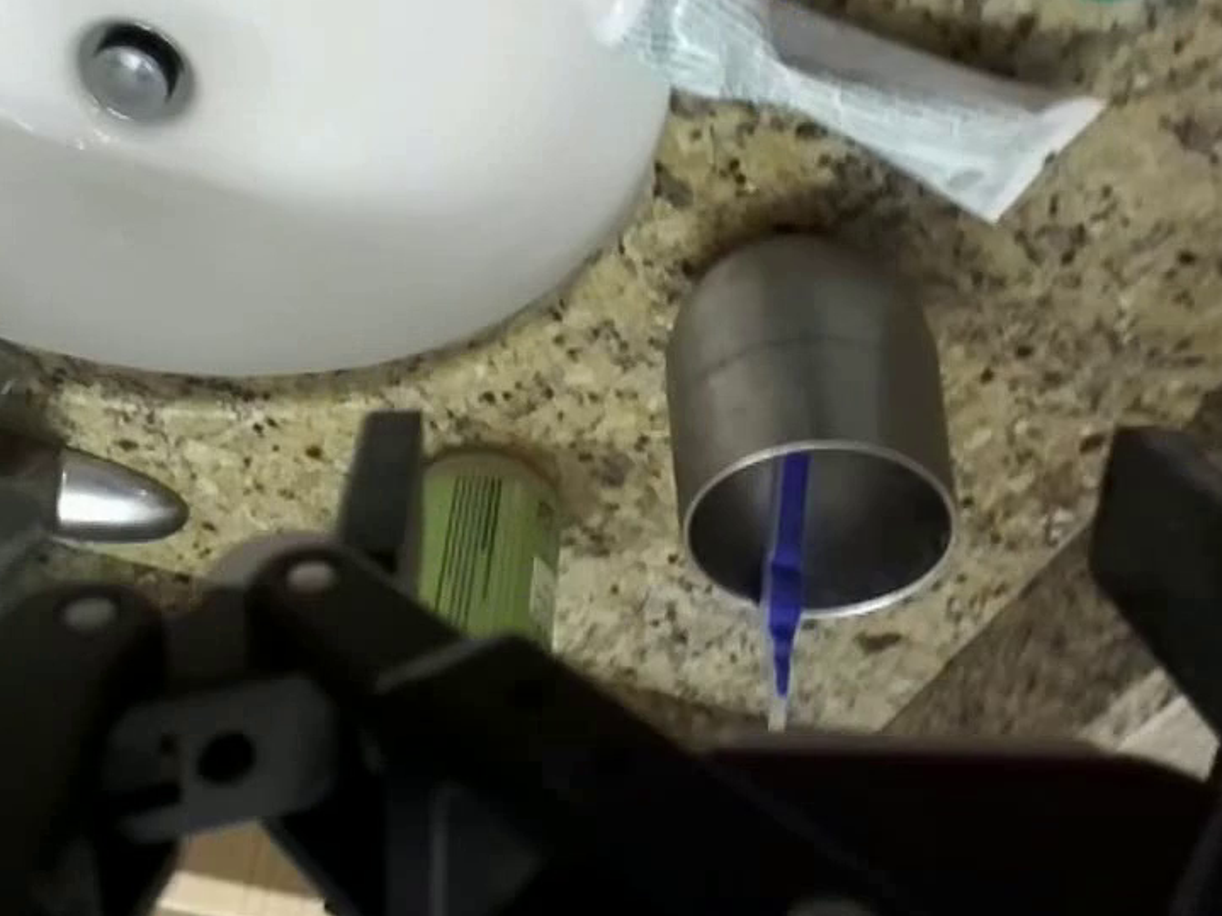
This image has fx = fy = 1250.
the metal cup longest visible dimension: 12.9 centimetres
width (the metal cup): 8.4 centimetres
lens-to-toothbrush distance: 39.9 centimetres
